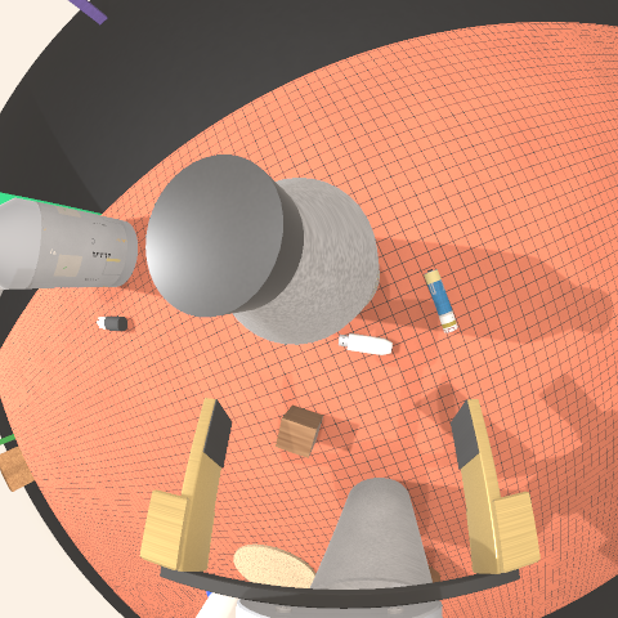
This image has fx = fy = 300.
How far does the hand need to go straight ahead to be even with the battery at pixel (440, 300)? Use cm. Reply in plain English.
8.7 centimetres more.
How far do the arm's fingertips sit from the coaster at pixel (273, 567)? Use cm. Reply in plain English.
roughly 27.8 centimetres
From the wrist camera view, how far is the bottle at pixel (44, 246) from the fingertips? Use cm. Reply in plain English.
Close to 23.1 centimetres.
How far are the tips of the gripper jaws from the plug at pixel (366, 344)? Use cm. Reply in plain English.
About 8.6 centimetres from the plug at pixel (366, 344).
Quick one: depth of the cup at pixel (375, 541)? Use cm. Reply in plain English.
About 13.9 centimetres.
